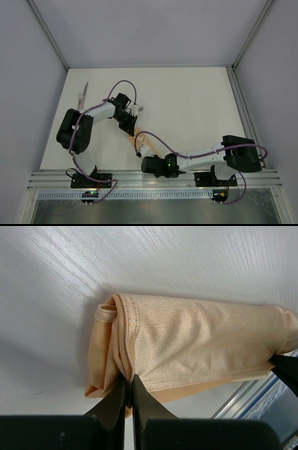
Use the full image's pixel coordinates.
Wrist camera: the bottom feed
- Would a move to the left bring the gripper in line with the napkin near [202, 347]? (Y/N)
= N
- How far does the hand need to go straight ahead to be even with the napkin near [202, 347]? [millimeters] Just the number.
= 34
